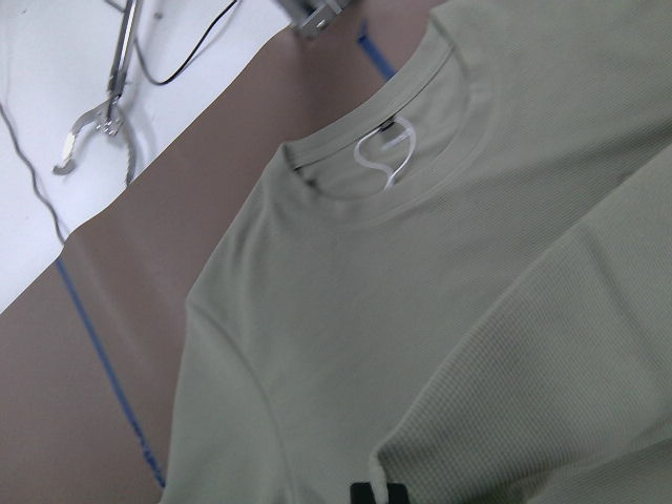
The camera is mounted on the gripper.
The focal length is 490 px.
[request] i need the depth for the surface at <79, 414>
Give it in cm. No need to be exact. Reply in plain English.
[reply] In this image, the depth of the surface at <79, 414> is roughly 51 cm.
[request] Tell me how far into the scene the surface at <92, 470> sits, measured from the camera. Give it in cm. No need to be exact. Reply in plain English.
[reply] From the lens, the surface at <92, 470> is about 50 cm away.
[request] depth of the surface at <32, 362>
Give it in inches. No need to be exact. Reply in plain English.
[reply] The surface at <32, 362> is at a depth of 21 in.
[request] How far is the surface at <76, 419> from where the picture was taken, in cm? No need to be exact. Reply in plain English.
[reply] Measured from the camera, the surface at <76, 419> is 51 cm away.
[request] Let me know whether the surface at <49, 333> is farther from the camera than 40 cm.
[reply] yes
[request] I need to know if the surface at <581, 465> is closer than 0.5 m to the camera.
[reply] yes
